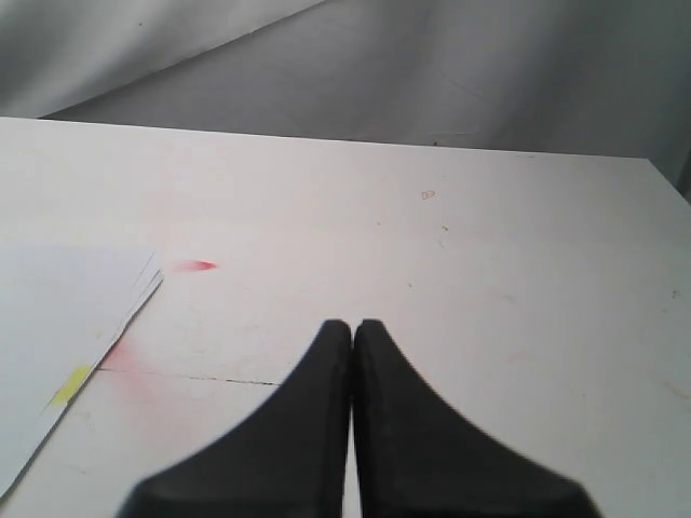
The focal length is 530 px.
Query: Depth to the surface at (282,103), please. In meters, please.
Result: about 0.913 meters
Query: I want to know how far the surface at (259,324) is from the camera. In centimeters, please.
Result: about 38.4 centimeters
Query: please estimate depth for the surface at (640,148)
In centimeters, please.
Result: about 88.5 centimeters
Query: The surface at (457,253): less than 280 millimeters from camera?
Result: nope
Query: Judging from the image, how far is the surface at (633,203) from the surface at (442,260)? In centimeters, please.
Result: about 24.6 centimeters
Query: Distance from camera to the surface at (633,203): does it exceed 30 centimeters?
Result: yep
